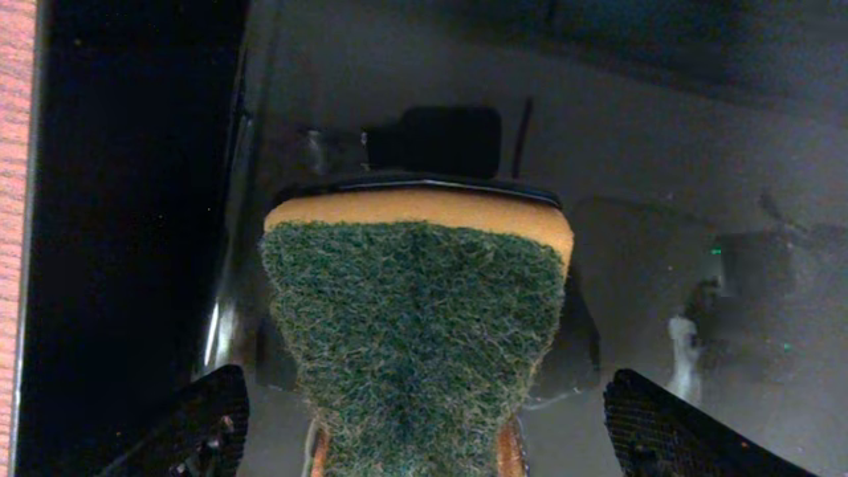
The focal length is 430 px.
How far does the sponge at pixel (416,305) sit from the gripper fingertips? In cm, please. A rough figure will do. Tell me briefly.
The distance separating the sponge at pixel (416,305) from the fingertips is 3 cm.
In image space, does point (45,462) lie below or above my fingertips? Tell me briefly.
Point (45,462) appears below the fingertips in the camera image.
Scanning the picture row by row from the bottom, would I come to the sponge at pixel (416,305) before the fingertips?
No.
